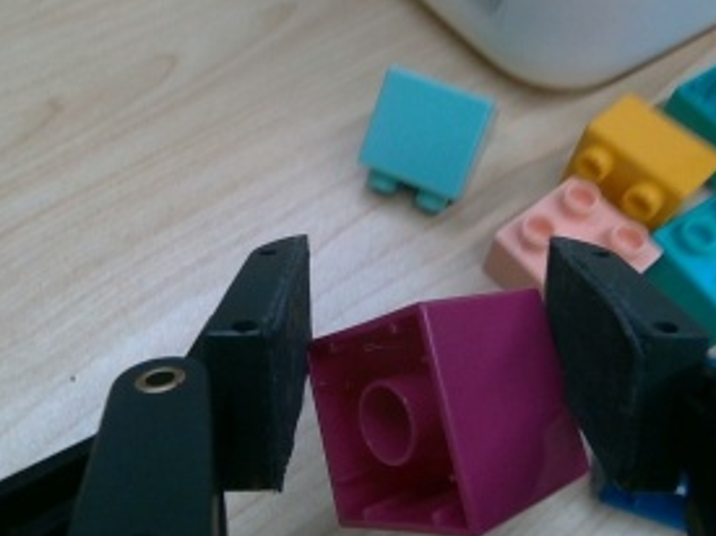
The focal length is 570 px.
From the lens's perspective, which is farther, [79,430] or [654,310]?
[79,430]

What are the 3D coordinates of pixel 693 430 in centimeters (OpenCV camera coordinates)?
(4.1, 2.0, 6.9)

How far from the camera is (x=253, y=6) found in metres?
0.217

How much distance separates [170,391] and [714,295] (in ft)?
0.438

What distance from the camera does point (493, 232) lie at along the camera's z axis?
169mm

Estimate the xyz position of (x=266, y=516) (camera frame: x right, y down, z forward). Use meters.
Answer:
(-0.021, 0.058, 0.134)

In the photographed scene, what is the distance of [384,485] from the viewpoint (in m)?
0.089

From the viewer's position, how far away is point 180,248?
167 mm

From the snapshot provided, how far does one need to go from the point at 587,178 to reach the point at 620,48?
0.049 meters

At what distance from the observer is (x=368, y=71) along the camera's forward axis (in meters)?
0.200

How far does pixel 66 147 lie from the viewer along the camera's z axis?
0.184 m

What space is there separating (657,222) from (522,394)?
0.290ft

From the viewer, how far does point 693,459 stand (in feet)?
0.227

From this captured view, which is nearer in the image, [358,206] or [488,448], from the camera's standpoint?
[488,448]

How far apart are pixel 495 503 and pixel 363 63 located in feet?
0.538

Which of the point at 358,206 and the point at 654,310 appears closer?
the point at 654,310

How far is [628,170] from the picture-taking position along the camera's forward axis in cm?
14.6
